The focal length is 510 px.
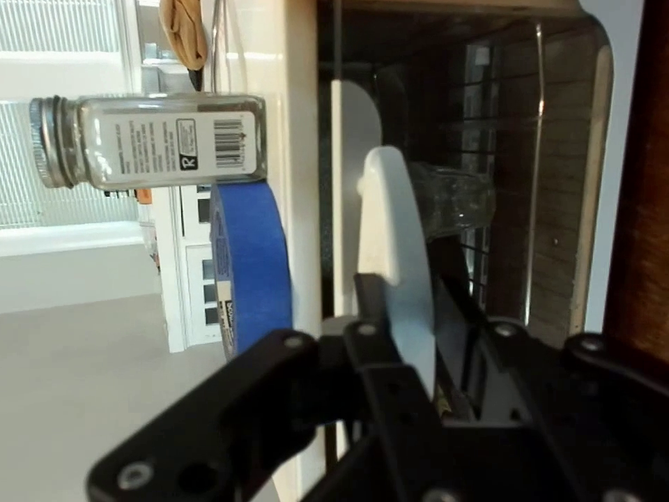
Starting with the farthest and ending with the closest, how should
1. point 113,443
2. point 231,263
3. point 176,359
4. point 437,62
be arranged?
point 176,359 > point 113,443 > point 437,62 > point 231,263

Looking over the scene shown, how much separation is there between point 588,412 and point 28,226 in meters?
2.44

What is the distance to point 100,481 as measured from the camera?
0.08m

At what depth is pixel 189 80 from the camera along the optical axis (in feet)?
5.90

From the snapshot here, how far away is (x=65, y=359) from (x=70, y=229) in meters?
0.56

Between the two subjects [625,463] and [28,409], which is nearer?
[625,463]

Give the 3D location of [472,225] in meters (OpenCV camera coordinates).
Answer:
(0.084, -0.015, 0.314)

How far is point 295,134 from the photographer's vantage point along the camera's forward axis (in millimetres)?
219

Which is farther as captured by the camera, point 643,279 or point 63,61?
point 63,61

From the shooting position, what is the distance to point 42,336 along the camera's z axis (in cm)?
214.9

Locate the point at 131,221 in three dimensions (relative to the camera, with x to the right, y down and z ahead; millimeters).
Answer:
(-918, -134, 2270)

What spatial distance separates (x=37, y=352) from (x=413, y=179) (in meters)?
2.24

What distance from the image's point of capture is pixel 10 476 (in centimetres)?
160.8

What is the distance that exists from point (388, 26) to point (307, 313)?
16.4 centimetres

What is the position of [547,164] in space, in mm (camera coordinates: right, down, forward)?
(128, -52, 315)

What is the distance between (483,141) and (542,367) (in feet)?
0.93

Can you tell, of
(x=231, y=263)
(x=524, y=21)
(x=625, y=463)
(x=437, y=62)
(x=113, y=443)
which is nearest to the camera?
(x=625, y=463)

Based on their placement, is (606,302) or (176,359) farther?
(176,359)

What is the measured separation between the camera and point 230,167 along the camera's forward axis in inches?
9.79

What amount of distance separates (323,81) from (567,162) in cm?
15.7

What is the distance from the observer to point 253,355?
0.11 meters

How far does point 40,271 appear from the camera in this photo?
87.33 inches

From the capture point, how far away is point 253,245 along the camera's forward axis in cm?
23.1
